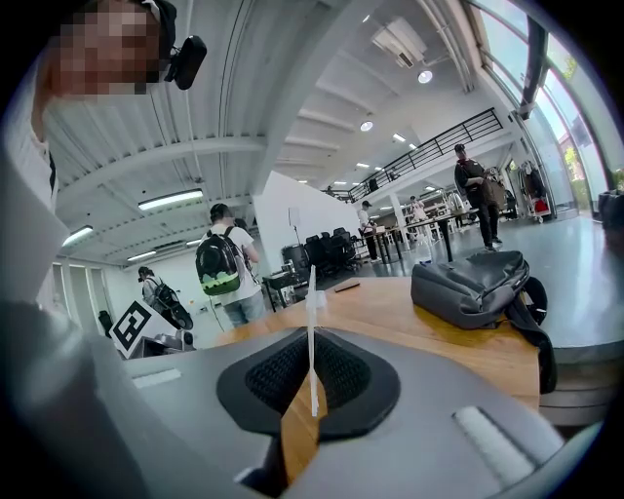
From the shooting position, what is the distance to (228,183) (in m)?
2.63

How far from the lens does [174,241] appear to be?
142.65 inches

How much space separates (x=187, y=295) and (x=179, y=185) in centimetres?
346.0

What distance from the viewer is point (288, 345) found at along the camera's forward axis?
79mm

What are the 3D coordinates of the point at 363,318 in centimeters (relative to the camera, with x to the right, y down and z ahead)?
(18.9, 24.0, 50.0)

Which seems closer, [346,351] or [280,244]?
[346,351]

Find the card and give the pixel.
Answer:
(312, 330)

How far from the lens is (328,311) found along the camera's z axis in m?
0.66

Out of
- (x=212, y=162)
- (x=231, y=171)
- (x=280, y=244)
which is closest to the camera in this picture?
(x=212, y=162)

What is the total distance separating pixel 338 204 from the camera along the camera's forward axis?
441.8 cm

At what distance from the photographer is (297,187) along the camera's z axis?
378.2 centimetres

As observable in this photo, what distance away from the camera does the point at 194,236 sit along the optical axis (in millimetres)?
3820

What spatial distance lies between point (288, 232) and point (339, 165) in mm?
3438

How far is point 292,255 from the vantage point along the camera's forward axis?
10.814 feet

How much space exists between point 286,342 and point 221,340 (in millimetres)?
743

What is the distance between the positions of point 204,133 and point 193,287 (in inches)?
170.31

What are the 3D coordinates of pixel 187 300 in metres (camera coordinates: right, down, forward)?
(-3.918, 1.511, 3.738)

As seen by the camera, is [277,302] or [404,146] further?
[404,146]
